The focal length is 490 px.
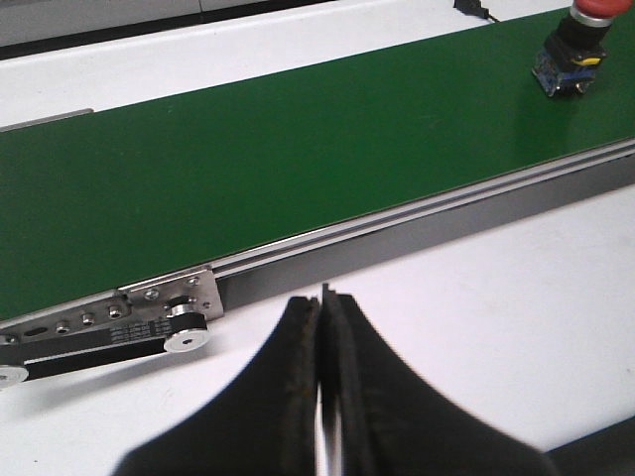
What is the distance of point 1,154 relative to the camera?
0.33 m

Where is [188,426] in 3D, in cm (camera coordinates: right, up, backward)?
(-1.7, -2.8, -6.4)

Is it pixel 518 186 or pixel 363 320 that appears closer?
pixel 363 320

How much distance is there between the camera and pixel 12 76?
48.0cm

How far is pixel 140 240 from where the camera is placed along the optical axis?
29.6cm

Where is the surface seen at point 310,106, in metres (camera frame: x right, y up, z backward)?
(-0.006, 0.082, -0.364)

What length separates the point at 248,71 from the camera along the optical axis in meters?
0.49

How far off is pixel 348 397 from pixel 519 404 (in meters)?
0.28

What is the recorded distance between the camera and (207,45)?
51.4 centimetres

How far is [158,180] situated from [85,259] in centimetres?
6.7

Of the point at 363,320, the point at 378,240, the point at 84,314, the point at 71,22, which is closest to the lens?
the point at 363,320

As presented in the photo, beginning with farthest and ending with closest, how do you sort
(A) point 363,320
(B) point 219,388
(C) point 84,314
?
(B) point 219,388 → (C) point 84,314 → (A) point 363,320

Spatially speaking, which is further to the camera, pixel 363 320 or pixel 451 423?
pixel 363 320

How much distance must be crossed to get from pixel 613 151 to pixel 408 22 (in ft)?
0.90

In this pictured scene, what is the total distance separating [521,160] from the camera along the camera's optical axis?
0.34 meters

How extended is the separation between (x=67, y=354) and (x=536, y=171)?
0.31m

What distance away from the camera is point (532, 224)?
0.39 m

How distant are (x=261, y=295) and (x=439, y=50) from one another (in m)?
0.24

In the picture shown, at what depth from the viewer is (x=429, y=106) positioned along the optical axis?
0.36 metres

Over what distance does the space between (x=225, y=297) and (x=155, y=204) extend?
0.09 m

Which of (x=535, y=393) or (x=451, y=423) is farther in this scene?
(x=535, y=393)

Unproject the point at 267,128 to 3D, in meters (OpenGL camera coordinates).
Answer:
(-0.037, 0.063, -0.351)

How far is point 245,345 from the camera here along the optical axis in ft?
1.09
